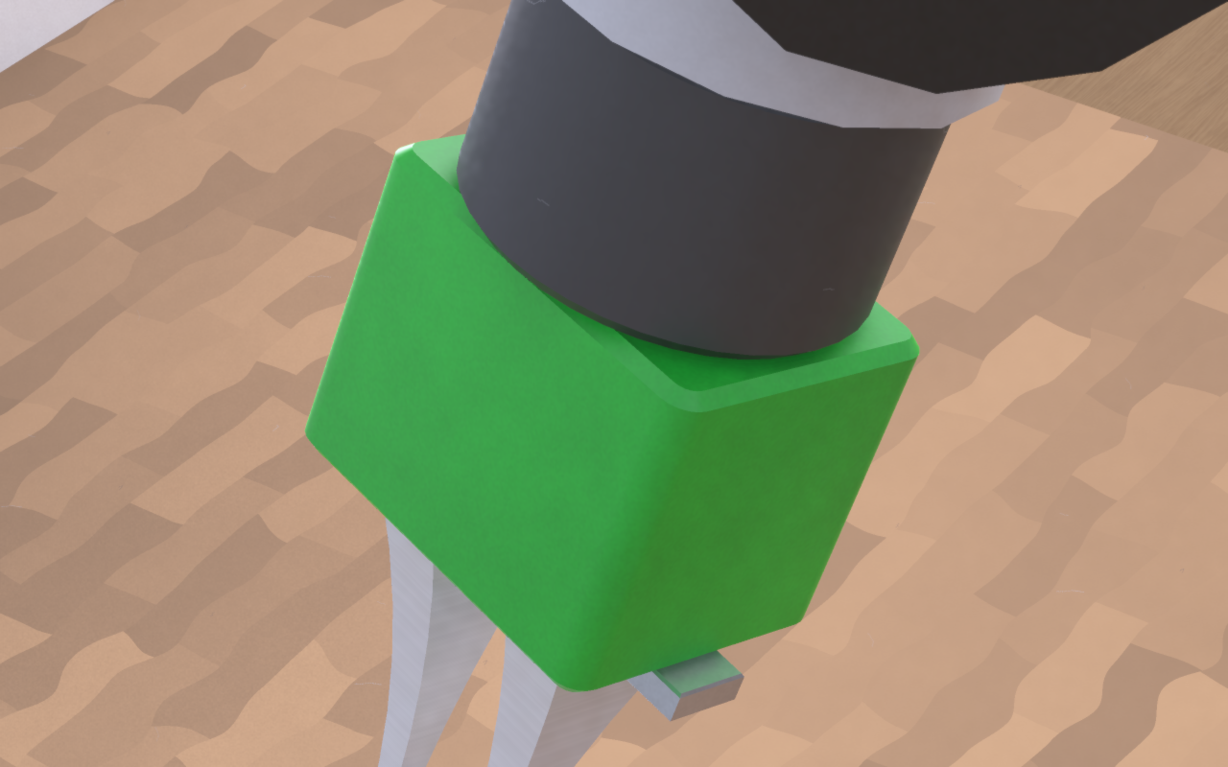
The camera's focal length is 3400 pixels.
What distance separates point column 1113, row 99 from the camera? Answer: 2.985 m.
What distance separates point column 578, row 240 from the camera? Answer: 0.517 m.
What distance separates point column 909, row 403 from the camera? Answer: 1.196 m.
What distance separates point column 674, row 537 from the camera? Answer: 0.534 m.
